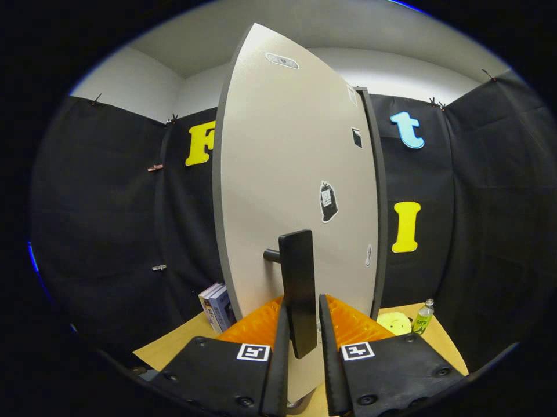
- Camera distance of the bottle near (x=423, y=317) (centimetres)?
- 40.6 centimetres.
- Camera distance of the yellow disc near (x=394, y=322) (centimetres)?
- 47.5 centimetres.
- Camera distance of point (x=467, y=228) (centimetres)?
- 63.2 centimetres.
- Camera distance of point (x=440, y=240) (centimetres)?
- 77.9 centimetres.
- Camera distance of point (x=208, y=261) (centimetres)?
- 98.8 centimetres.
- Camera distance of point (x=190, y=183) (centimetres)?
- 106.4 centimetres.
